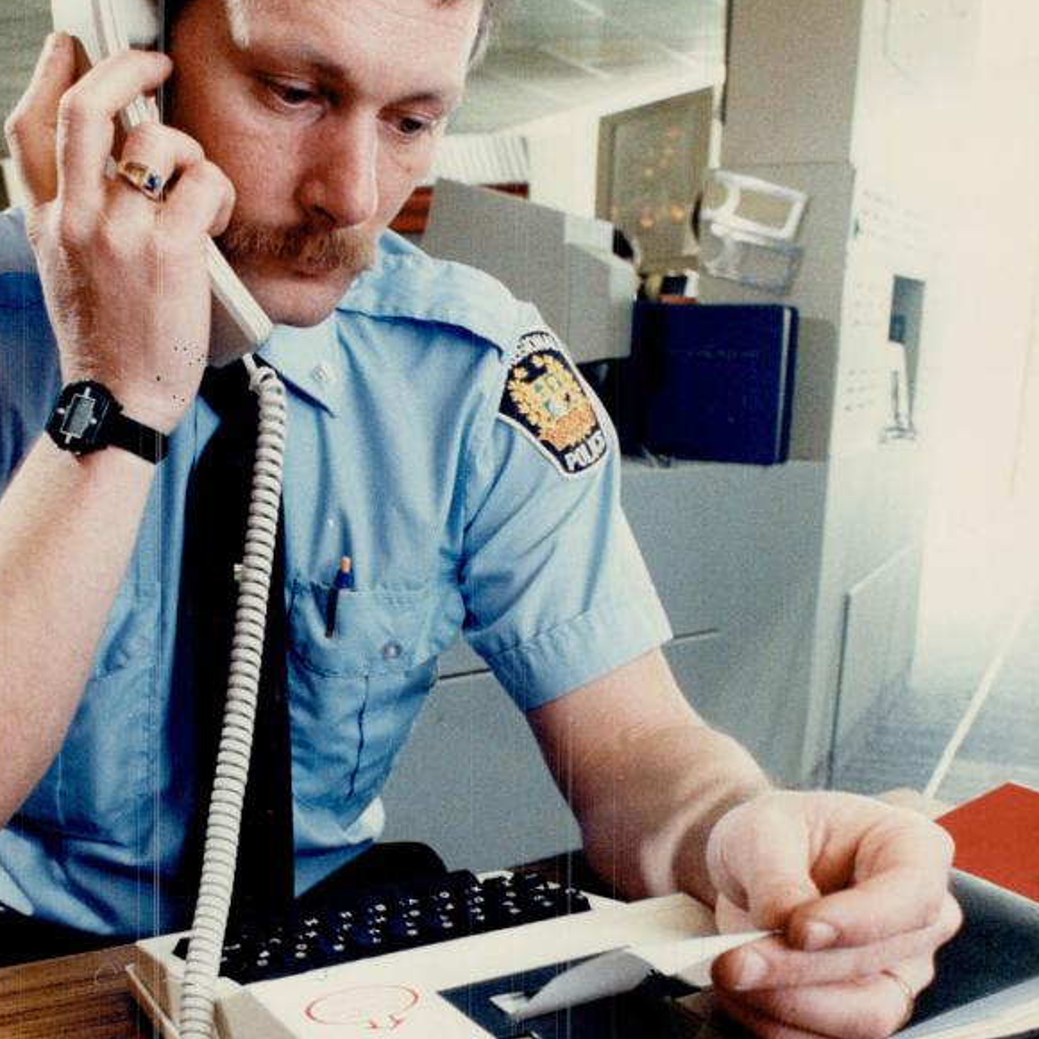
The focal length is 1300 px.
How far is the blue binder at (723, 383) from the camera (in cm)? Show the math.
Opposite edges: (628, 381), (794, 381)
Actual size ~ 30.1 cm
Size in pixels = 794 - 628 = 166 px
Depth = focal length * actual size / size in pixels = 1300 * 30.1 / 166 = 235.7 cm
